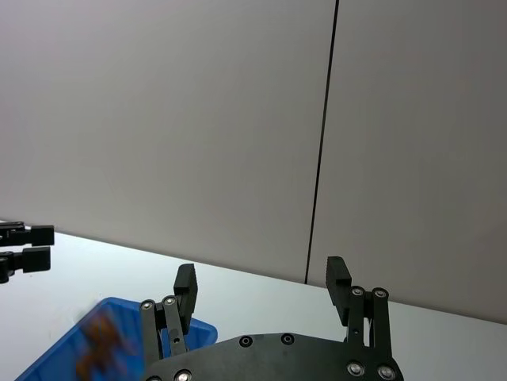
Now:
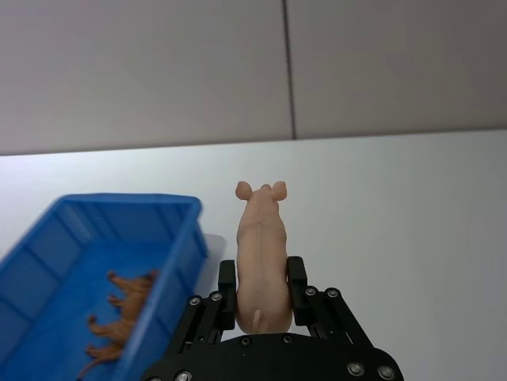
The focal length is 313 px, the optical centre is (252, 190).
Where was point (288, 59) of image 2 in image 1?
[310, 223]
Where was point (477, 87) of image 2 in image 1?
[460, 281]
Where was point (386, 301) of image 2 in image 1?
out of view
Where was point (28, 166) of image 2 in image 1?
[77, 249]
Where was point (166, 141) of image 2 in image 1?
[195, 257]
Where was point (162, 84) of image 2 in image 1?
[207, 215]
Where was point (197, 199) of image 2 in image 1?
[215, 329]
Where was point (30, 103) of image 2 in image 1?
[99, 202]
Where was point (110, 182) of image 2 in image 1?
[141, 285]
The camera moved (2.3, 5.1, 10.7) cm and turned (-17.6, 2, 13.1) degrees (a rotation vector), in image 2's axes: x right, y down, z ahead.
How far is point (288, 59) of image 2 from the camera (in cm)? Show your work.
In image 1: (310, 223)
Lens distortion: small
With the camera's turn undone = (310, 223) rotated by (17.6, -2, -13.1) degrees = (295, 114)
Shift in y = 114 − 59 = 55 px
Pixels from centre = 114 − 190 = -76 px
Depth = (focal length × move down − pixels from centre × move ahead) / shift = (313 × 5.1 − (-76) × 10.7) / 55 = (1596.3 − (-813.2)) / 55 = 2409.5 / 55 = 43.8 cm
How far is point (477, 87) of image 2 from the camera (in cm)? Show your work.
In image 1: (460, 281)
Lens distortion: small
With the camera's turn undone = (460, 281) rotated by (17.6, -2, -13.1) degrees = (445, 137)
Shift in y = 137 − 87 = 50 px
Pixels from centre = 137 − 190 = -53 px
Depth = (focal length × move down − pixels from centre × move ahead) / shift = (313 × 5.1 − (-53) × 10.7) / 50 = (1596.3 − (-567.1)) / 50 = 2163.4 / 50 = 43.3 cm
